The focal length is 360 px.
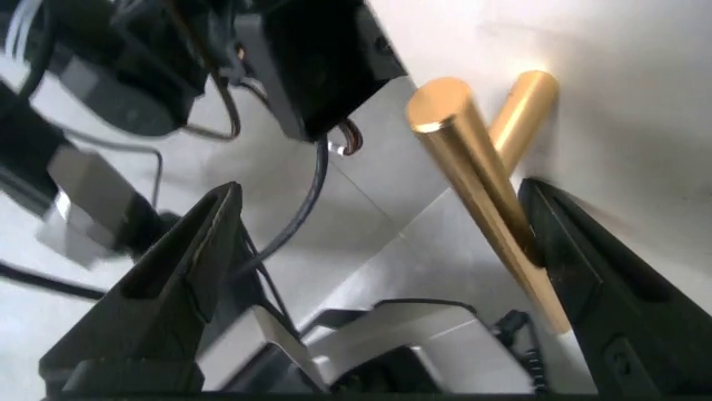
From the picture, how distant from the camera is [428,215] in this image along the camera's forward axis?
2.859ft

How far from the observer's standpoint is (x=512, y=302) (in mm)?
698
